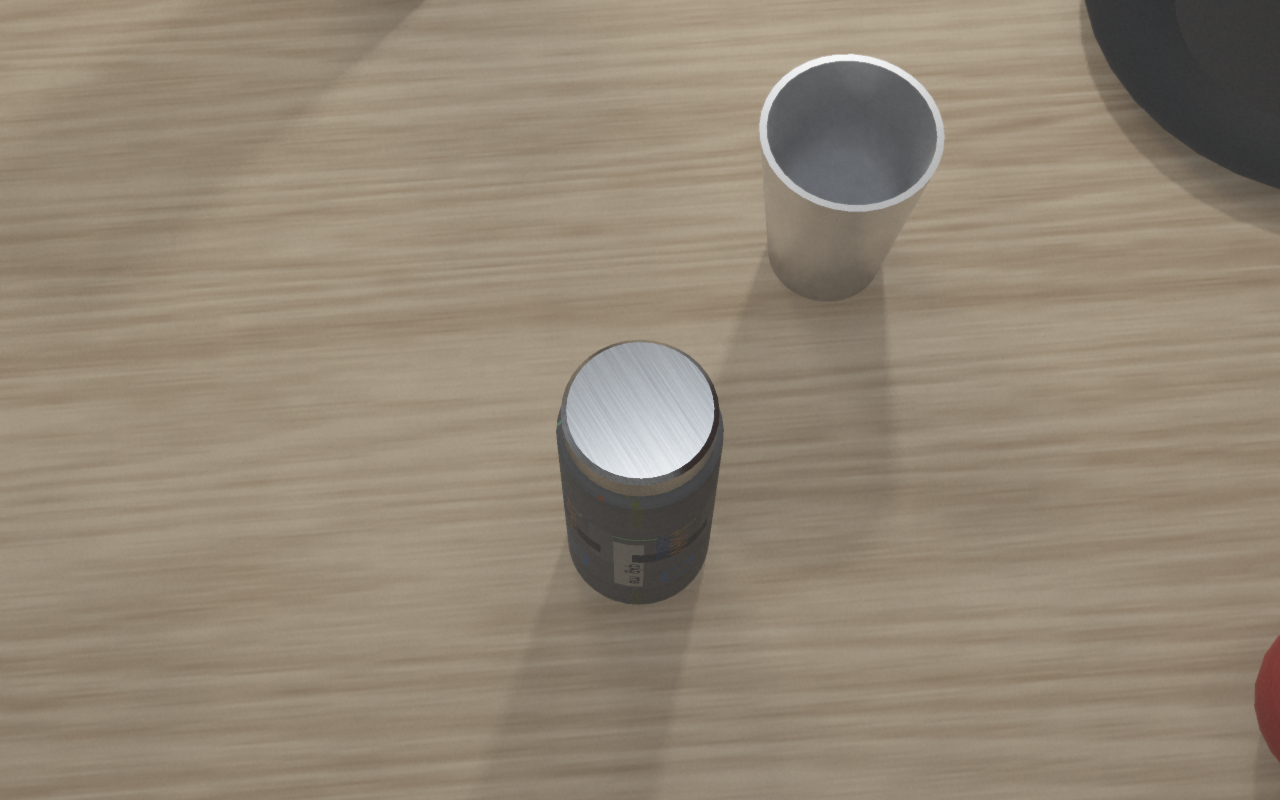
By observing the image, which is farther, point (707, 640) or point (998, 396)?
point (998, 396)

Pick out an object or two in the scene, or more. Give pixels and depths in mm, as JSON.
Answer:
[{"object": "jar", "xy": [639, 469], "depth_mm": 563}]

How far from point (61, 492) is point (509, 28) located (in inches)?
12.44

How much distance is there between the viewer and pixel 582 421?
1.869 ft

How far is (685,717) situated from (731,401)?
147 millimetres

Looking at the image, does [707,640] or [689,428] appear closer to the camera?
[689,428]

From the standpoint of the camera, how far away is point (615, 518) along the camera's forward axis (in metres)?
0.591

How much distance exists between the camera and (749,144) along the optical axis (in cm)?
78.9

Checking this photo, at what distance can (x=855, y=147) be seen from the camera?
2.401ft

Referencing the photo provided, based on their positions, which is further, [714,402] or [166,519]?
[166,519]

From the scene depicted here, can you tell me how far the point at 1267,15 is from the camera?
81.6 cm

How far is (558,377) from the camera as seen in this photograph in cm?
73.8

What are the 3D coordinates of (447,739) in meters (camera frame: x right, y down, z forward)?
(-0.081, 0.142, 0.671)

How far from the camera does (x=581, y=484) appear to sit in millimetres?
581

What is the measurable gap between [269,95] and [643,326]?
0.741 feet

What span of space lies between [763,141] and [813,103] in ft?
0.163

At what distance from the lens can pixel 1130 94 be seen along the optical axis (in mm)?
781

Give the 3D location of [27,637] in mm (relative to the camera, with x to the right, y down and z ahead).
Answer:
(-263, 102, 688)
